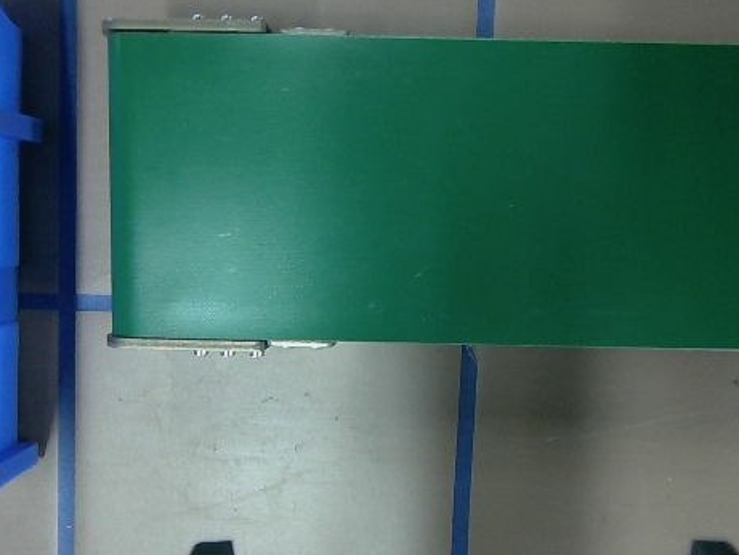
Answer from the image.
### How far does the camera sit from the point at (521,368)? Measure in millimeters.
437 mm.

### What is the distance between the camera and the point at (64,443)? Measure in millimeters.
453 mm.

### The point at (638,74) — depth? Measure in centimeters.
35.6 cm.

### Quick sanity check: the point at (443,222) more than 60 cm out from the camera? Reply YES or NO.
NO.

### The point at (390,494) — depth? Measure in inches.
17.6 in.

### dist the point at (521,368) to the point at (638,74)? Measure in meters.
0.177 m.

